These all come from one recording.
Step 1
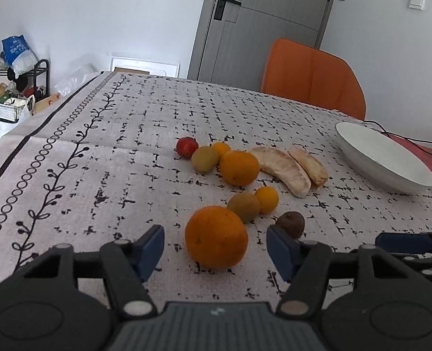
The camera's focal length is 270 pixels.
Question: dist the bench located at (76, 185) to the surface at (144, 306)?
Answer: 0.180 m

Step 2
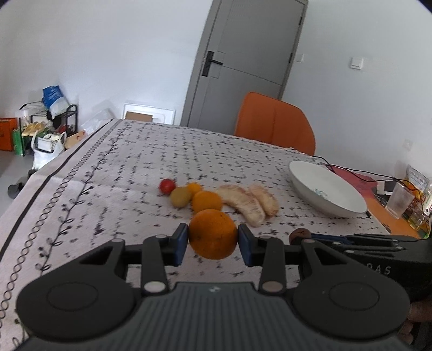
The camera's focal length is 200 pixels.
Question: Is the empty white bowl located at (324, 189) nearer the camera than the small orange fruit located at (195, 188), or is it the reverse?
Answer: The small orange fruit

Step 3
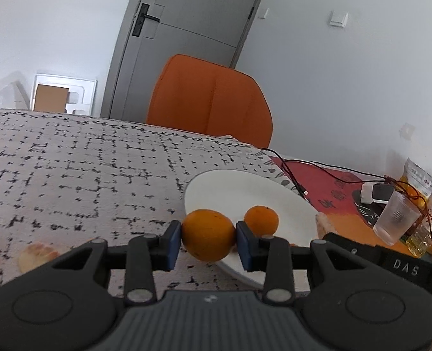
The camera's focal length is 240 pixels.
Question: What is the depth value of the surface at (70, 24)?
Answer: 1.077 m

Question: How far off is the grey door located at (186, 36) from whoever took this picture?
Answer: 1.429 m

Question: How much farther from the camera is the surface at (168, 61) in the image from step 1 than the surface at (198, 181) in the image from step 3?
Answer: 1.366 m

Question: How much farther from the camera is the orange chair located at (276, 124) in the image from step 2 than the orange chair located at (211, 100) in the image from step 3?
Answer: 0.143 m

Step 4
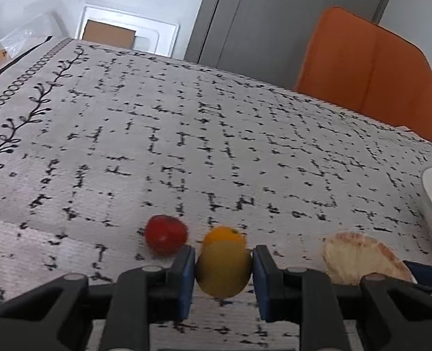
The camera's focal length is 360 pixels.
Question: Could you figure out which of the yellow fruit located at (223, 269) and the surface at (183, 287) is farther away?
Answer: The yellow fruit located at (223, 269)

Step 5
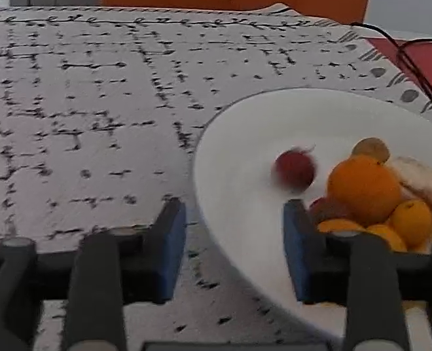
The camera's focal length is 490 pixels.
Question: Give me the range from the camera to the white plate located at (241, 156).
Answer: 0.275 m

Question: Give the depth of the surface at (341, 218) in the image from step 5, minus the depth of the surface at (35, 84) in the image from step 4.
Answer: -0.060 m

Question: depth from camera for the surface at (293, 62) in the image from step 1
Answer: 0.838 m

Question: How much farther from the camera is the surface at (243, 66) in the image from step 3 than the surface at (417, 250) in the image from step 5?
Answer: 1.329 m

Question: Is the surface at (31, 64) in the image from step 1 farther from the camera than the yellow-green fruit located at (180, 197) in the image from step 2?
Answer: Yep

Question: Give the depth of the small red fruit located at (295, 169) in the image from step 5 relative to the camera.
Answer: 0.278 m

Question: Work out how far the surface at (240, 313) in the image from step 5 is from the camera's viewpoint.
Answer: 0.223 m

